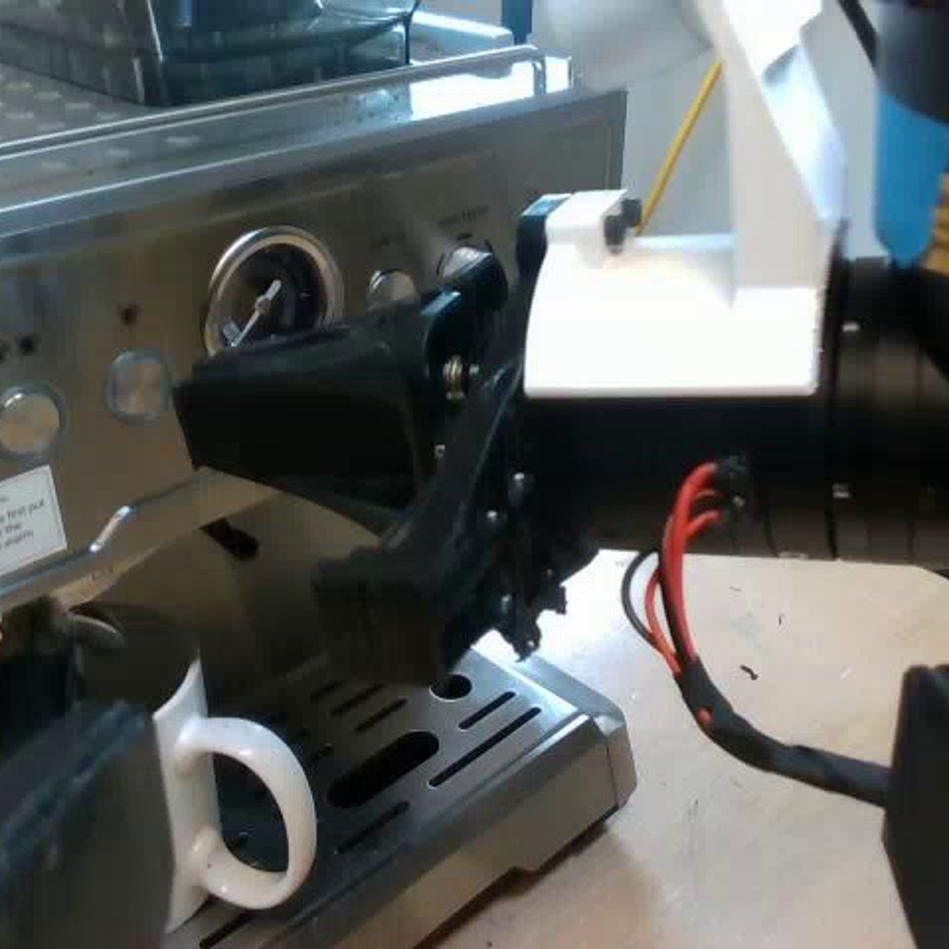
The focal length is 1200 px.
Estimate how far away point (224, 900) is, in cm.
43.0
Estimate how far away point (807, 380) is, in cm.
18.9
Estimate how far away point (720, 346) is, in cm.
19.4
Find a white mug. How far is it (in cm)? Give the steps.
Location: (157, 673)
Edge pixels: (155, 613), (257, 909)
Apparent span = sqrt((257 - 155)**2 + (909 - 613)**2) = 313 px
Real span ~ 10.7 cm
Depth = focal length * real span / apparent span = 1200 * 10.7 / 313 = 41.0 cm
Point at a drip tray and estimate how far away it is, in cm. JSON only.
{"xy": [451, 785], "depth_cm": 48.2}
